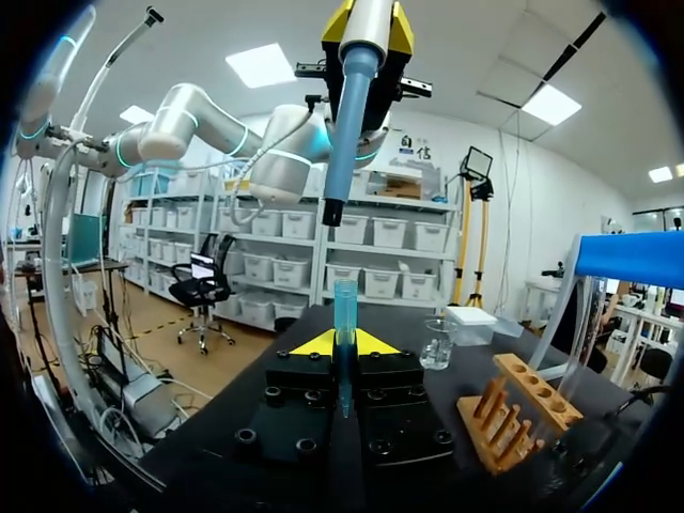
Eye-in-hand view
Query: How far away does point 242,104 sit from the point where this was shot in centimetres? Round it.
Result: Around 228 centimetres
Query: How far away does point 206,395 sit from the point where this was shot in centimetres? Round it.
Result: Around 94 centimetres
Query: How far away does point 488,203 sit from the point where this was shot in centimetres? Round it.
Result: Around 218 centimetres
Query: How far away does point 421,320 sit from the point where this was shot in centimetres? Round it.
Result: Around 64 centimetres
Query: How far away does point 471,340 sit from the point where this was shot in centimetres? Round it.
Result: Around 44 centimetres
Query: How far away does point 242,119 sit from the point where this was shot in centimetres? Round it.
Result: Around 258 centimetres
